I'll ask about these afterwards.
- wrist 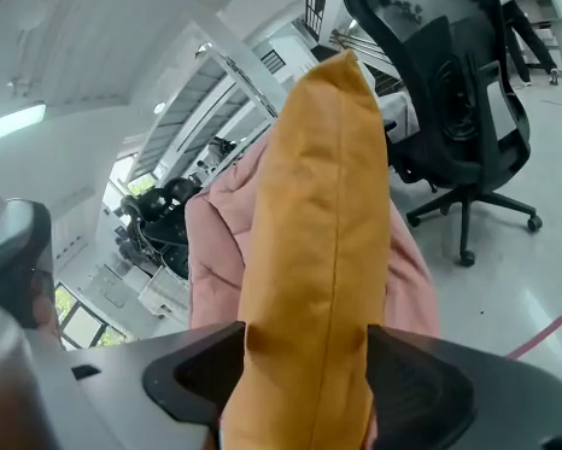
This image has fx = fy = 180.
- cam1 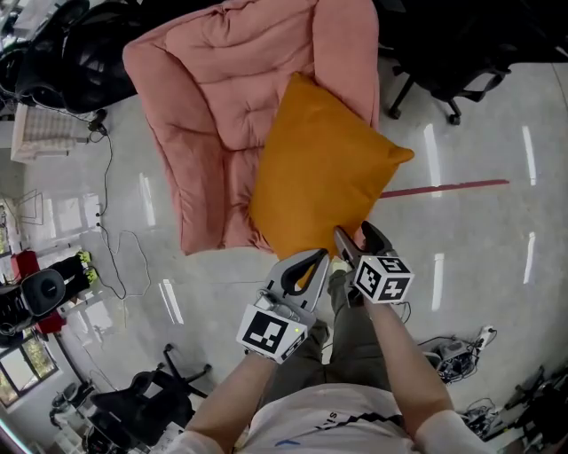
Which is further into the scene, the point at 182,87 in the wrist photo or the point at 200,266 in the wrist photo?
the point at 182,87 in the wrist photo
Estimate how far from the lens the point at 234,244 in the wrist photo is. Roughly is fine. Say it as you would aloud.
sixty-four centimetres
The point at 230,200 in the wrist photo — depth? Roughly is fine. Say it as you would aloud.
fifty-nine centimetres
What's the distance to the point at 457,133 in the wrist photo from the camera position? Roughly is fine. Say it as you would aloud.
thirty-seven centimetres
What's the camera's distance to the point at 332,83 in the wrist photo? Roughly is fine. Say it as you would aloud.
twelve centimetres
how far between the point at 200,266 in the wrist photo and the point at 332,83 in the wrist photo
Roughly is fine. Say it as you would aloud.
sixty-one centimetres
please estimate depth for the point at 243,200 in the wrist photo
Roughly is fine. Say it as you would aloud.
fifty-seven centimetres
